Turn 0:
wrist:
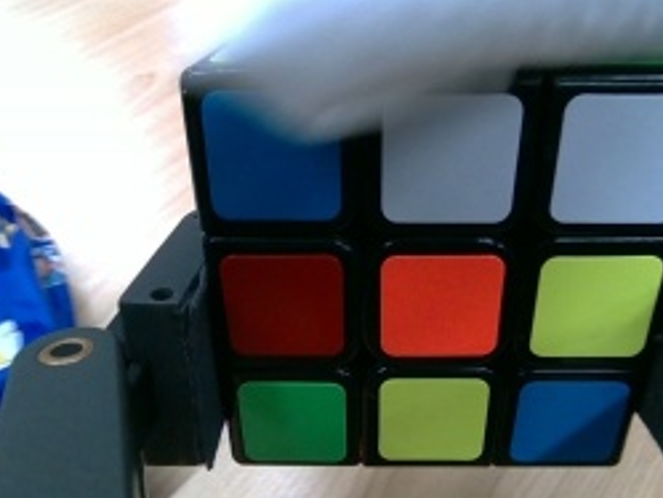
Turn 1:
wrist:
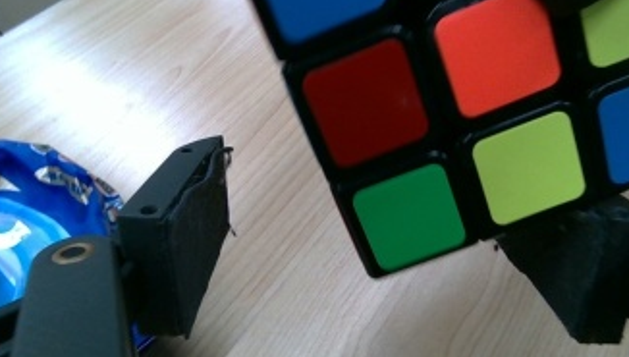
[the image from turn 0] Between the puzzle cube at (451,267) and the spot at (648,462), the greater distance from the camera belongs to the spot at (648,462).
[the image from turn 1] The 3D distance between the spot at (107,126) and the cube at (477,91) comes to 25 centimetres.
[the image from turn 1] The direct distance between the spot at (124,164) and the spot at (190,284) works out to 17 centimetres.
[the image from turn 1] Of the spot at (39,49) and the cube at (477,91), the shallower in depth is the cube at (477,91).
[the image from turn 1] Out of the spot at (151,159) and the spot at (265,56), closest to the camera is the spot at (151,159).
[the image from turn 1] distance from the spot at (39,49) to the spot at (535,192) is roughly 42 centimetres
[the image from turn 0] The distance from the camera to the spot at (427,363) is 8 centimetres.
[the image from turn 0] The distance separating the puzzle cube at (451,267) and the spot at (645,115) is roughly 3 centimetres.
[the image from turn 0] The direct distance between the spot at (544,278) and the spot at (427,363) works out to 2 centimetres.
